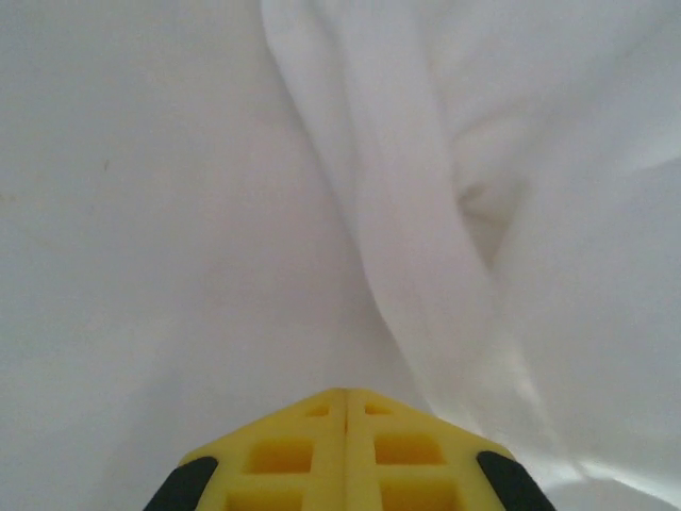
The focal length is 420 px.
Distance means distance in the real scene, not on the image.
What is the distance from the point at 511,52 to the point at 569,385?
11.1 cm

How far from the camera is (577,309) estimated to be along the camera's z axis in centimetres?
13.4

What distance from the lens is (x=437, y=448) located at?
6.8cm

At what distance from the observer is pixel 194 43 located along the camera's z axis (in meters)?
0.15

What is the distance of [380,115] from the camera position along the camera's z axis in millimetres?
144

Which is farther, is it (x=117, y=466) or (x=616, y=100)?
(x=117, y=466)

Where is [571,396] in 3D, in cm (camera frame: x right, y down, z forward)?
(7.5, 4.6, 13.4)

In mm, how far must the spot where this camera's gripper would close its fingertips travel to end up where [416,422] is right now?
23

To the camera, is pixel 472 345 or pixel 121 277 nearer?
pixel 472 345

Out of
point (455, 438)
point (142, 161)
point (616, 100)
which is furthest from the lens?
point (142, 161)

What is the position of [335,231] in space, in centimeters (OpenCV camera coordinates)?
(-0.2, -0.8, 14.7)

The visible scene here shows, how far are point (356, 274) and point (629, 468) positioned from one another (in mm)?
106

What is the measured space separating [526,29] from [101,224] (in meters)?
0.17

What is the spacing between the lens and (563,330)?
135 millimetres

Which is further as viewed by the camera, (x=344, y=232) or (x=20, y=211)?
(x=20, y=211)

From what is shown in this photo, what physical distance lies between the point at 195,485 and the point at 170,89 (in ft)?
0.47

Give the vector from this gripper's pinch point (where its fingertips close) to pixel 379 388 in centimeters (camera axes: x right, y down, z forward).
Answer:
(1.2, 1.1, 5.1)

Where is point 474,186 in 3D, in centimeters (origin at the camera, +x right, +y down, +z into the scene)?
(4.4, -2.3, 13.9)

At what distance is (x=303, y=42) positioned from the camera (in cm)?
14.8

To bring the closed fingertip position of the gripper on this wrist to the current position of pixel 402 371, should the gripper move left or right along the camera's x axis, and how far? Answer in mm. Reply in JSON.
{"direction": "right", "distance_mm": 20}

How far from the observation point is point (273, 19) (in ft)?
0.49

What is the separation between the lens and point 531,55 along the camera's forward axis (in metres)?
0.14

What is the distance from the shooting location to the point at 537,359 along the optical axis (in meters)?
0.14

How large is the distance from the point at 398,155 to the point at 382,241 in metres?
0.03

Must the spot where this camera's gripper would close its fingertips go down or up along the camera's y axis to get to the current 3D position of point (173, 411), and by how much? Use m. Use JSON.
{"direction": "down", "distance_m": 0.024}

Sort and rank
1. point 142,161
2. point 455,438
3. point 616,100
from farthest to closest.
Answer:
point 142,161, point 616,100, point 455,438

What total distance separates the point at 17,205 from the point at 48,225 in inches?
0.64
